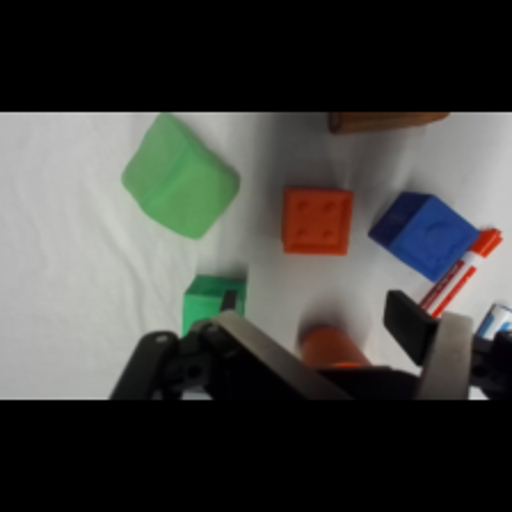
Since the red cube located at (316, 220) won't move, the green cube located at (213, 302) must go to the right in the image to meet it.
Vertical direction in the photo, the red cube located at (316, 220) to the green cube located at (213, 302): down.
